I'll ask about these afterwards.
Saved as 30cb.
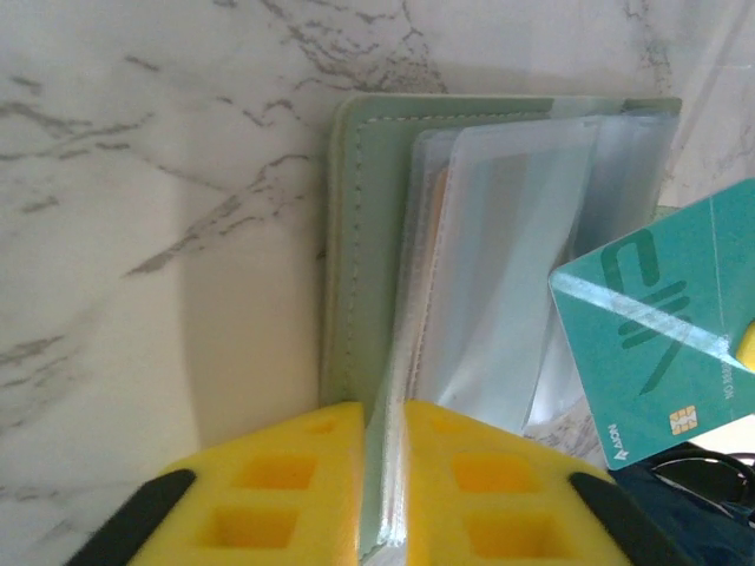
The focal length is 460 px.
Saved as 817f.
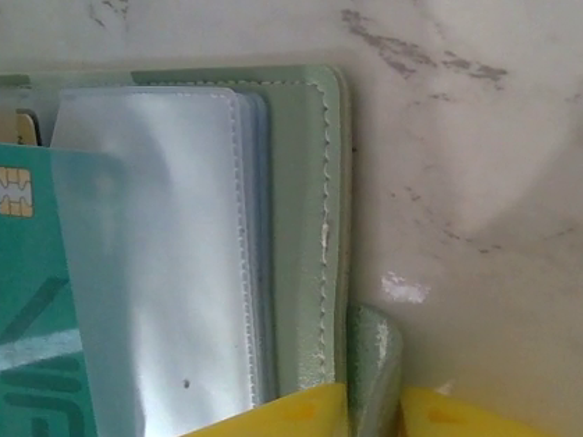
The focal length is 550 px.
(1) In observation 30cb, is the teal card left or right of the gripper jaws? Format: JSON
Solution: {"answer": "right"}
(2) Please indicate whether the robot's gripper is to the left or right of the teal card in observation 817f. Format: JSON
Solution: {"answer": "right"}
